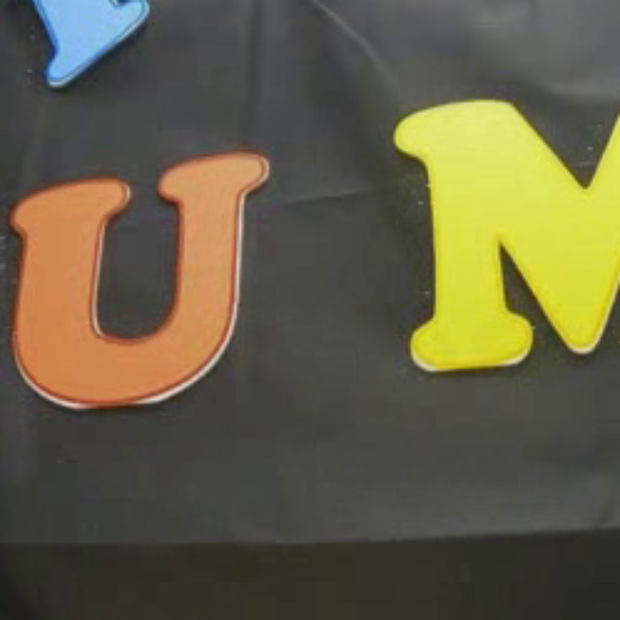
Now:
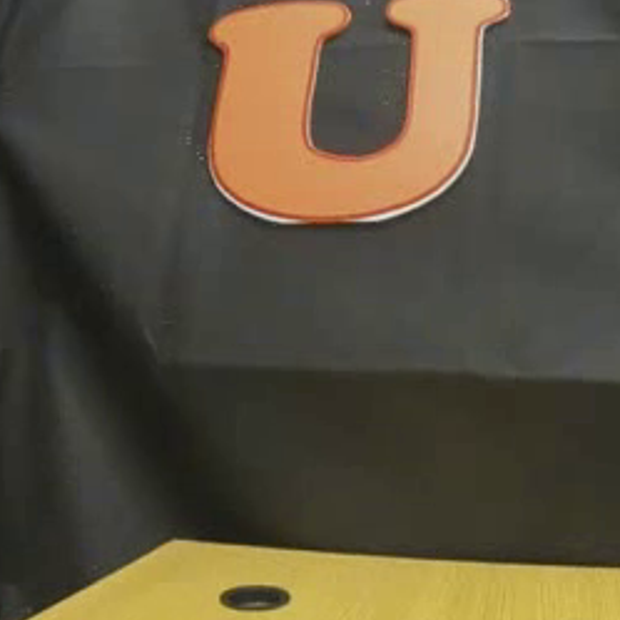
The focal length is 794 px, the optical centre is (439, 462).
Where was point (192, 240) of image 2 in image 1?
[5, 428]
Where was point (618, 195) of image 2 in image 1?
[372, 352]
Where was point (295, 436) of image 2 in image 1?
[104, 600]
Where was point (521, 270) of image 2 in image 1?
[281, 435]
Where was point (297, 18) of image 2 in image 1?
[84, 199]
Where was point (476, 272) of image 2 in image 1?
[242, 440]
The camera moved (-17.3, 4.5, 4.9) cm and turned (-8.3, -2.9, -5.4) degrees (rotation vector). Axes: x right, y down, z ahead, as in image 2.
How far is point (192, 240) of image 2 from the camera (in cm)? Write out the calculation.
Same point in image 1: (5, 428)
Lens distortion: too large to triangulate
Estimated depth ≈ 72.4 cm
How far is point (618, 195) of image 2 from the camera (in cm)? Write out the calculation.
Same point in image 1: (372, 352)
Lens distortion: too large to triangulate
Estimated depth ≈ 65.4 cm
